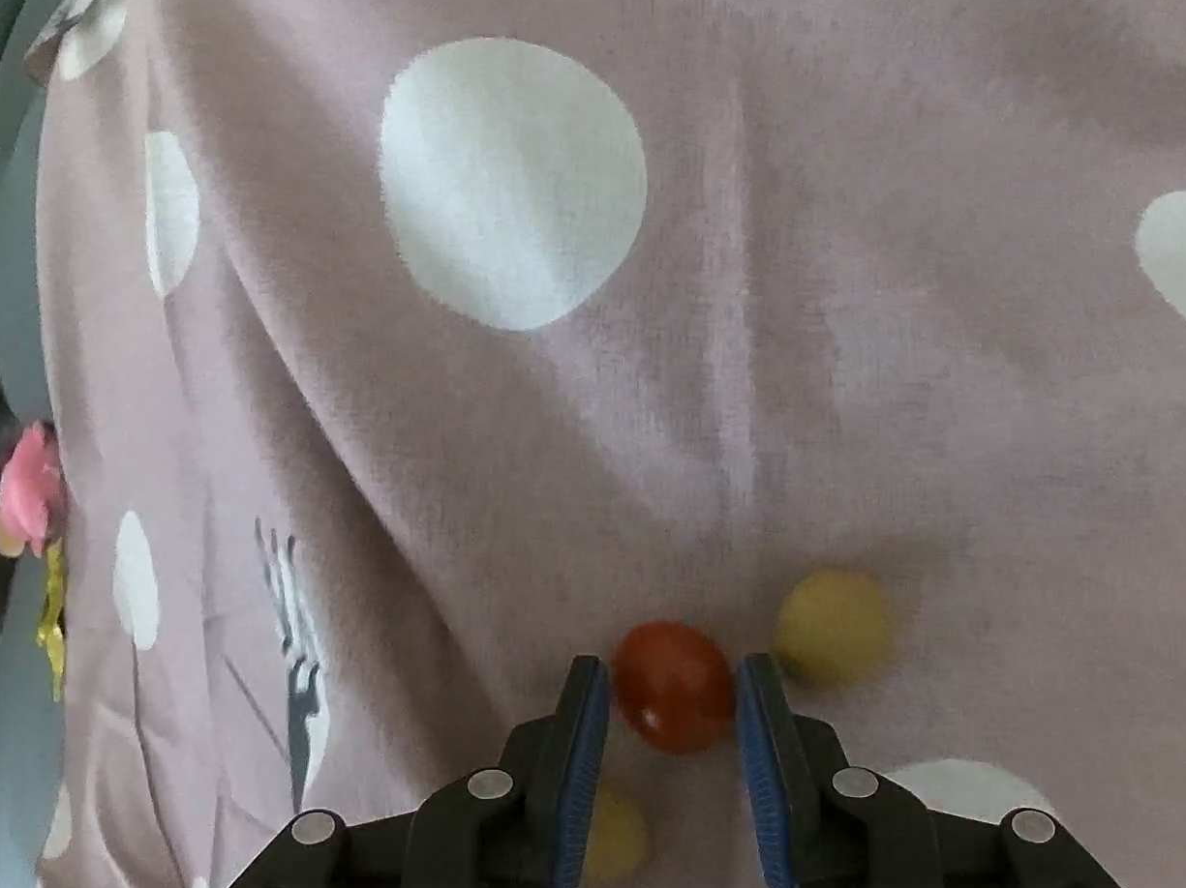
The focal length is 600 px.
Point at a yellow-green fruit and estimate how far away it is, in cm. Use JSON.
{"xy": [833, 625], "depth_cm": 11.0}
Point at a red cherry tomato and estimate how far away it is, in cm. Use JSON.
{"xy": [671, 673], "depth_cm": 10.9}
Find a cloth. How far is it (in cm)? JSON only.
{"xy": [580, 245], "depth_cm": 11.4}
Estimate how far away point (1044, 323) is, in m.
0.111
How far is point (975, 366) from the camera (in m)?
0.116
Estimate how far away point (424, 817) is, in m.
0.066
